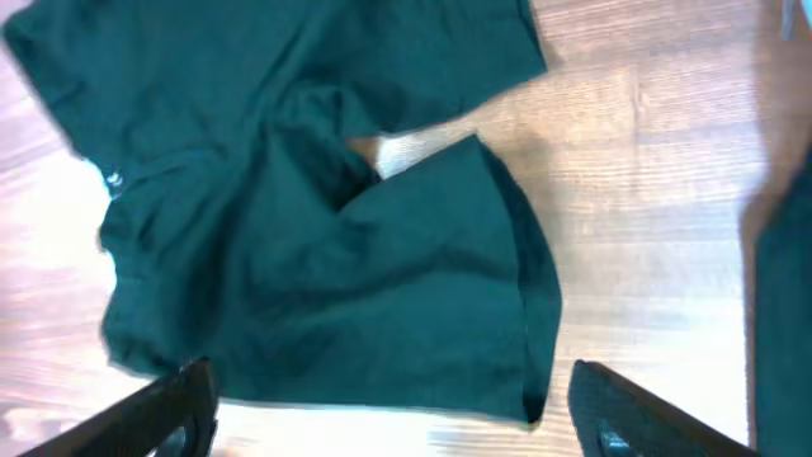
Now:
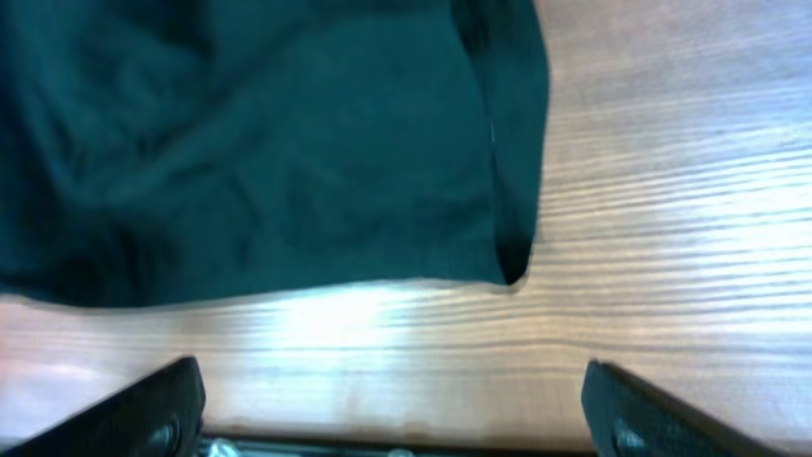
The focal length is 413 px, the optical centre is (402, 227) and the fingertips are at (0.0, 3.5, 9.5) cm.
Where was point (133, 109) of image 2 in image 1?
[308, 274]
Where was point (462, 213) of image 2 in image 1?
[502, 373]
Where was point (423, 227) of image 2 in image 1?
[475, 377]
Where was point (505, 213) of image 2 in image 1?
[530, 377]
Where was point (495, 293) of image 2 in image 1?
[518, 430]
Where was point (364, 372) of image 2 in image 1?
out of view
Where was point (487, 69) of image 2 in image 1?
[528, 294]
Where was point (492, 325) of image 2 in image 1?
[513, 454]
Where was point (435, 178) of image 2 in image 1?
[488, 348]
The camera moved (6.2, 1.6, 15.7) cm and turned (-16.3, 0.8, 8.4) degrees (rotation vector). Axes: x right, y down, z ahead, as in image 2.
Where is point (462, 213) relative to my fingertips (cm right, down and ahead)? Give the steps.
In image 1: (502, 373)
Lens distortion: small
With the camera's turn undone = (502, 373) rotated by (16.3, -0.8, -8.4) degrees = (502, 235)
Parallax in x = 502 − 462 = 40 px
Pixels from centre = 502 − 402 = 100 px
Depth = (focal length × move right − pixels from centre × move ahead) / parallax = (413 × 6.2 − 100 × 15.7) / 40 = (2560.6 − 1570) / 40 = 990.6 / 40 = 24.8 cm
Right of the camera = (x − centre x) × depth / focal length = (462 − 402) × 24.8 / 413 = 3.6 cm
Down from the camera = (y − centre y) × depth / focal length = (213 − 227) × 24.8 / 413 = -0.8 cm
From the fingertips = (right, down, depth) − fingertips = (3.6, -0.8, 24.8) − (0.0, 3.5, 9.5) = (3.6, -4.3, 15.3) cm
Between the fingers? no
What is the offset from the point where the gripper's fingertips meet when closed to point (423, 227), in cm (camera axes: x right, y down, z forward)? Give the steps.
In image 1: (475, 377)
Lens distortion: small
With the camera's turn undone = (475, 377) rotated by (16.3, -0.8, -8.4) degrees = (477, 243)
Parallax in x = 477 − 423 = 54 px
Pixels from centre = 477 − 402 = 75 px
Depth = (focal length × move right − pixels from centre × move ahead) / parallax = (413 × 6.2 − 75 × 15.7) / 54 = (2560.6 − 1177.5) / 54 = 1383.1 / 54 = 25.6 cm
Right of the camera = (x − centre x) × depth / focal length = (423 − 402) × 25.6 / 413 = 1.3 cm
Down from the camera = (y − centre y) × depth / focal length = (227 − 227) × 25.6 / 413 = 0.0 cm
From the fingertips = (right, down, depth) − fingertips = (1.3, 0.0, 25.6) − (0.0, 3.5, 9.5) = (1.3, -3.5, 16.1) cm
Between the fingers? no
